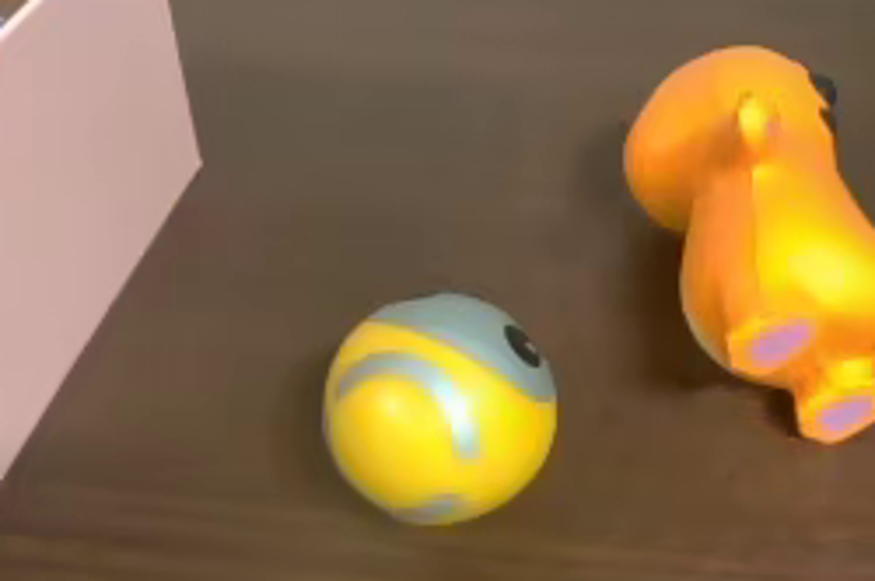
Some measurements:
**An instruction says 'move ___ from the yellow ball to reach the orange dinosaur' in the camera's view. Which word would make it wrong, right or left?**
left

**Seen from the reverse side of a transparent slide of this photo, which side of the orange dinosaur is the yellow ball on: left or right?**
right

**If you crop this photo a little at a time from the top edge, which of the orange dinosaur or the yellow ball gets cut off first?**
the orange dinosaur

